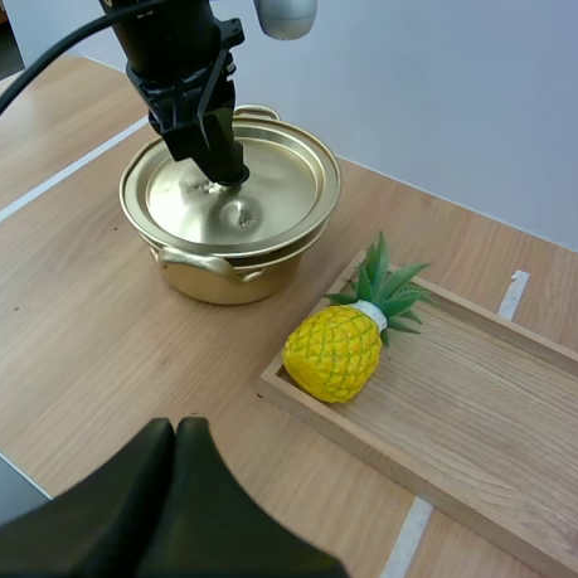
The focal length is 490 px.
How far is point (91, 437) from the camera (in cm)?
33.7
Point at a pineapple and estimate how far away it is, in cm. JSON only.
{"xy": [331, 355], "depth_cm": 31.0}
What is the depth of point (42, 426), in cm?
34.2
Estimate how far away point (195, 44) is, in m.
0.264
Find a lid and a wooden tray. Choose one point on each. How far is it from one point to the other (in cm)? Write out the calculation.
Lid: at (188, 213), depth: about 37.4 cm
Wooden tray: at (499, 425), depth: about 34.2 cm
Gap in the image plane: about 27.0 cm
Depth gap = 37.4 - 34.2 = 3.2 cm
Distance = sqrt(gap in the image plane^2 + depth gap^2) = sqrt(27.0^2 + 3.2^2) = 27.2 cm
